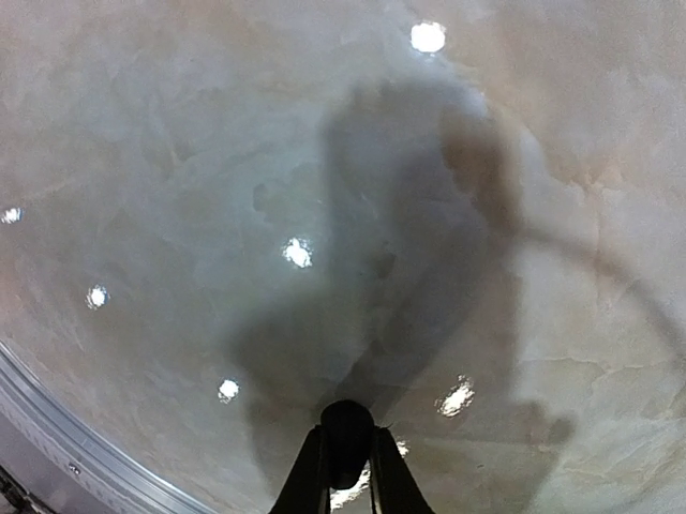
1. Does the surface at (571,205) appear closer to the camera than the surface at (60,451) in this picture? Yes or no?
Yes
2. distance camera the surface at (292,348)
I need it in millimeters. No need to be exact. Say it as you would aloud.
Ninety-six millimetres
3. The surface at (102,189) and the surface at (450,146): which of them is farther from the lens?
The surface at (102,189)
